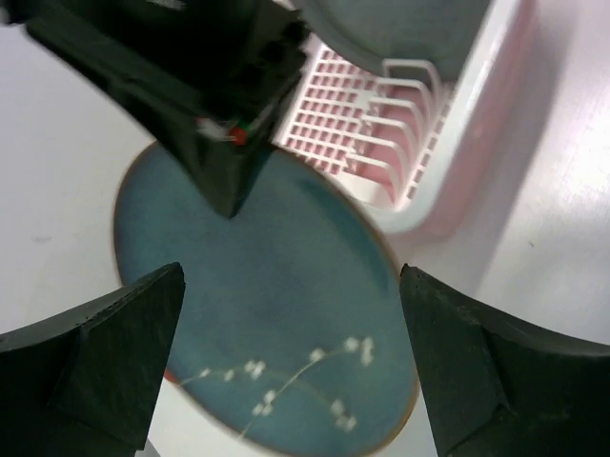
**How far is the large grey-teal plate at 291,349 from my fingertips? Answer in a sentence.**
The fingertips are 105 millimetres from the large grey-teal plate at 291,349.

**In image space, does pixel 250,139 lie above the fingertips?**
Yes.

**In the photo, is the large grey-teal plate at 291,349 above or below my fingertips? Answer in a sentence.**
In the photo, the large grey-teal plate at 291,349 is below the fingertips.

